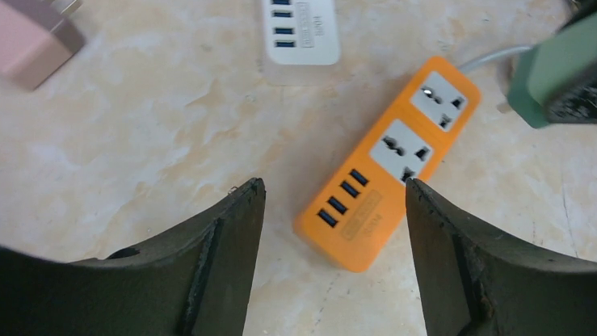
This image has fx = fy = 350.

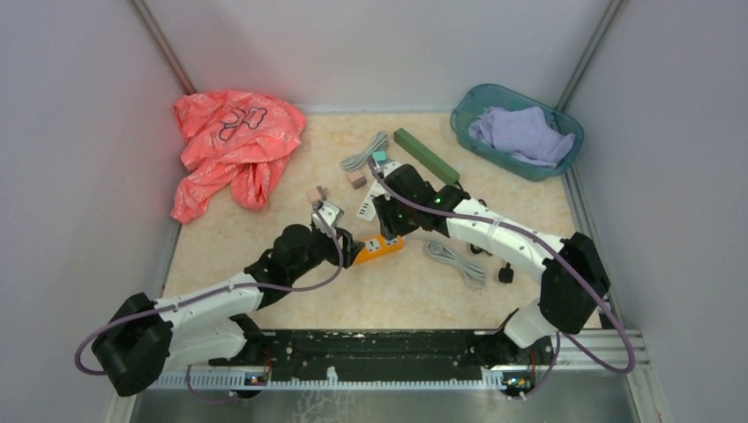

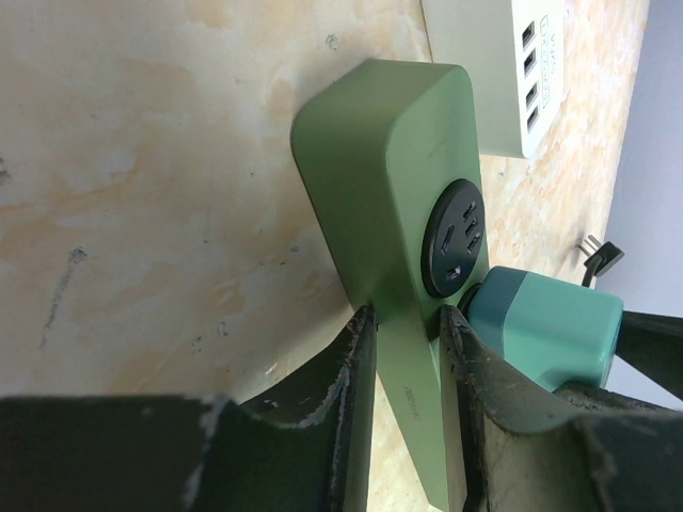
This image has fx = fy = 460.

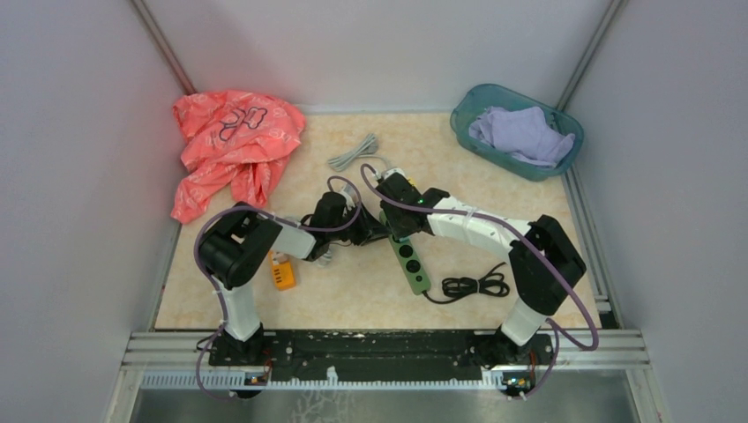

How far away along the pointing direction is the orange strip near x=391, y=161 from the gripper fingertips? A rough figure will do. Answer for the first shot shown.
5 cm.
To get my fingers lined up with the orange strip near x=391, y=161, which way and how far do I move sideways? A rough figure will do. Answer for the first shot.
Right by 4 cm.
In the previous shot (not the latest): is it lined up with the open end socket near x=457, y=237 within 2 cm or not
No.
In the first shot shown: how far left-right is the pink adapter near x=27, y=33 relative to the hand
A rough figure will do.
Left by 17 cm.
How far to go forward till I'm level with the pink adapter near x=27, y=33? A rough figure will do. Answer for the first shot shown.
8 cm.
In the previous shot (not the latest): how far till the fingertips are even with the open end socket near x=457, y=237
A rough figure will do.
1 cm.
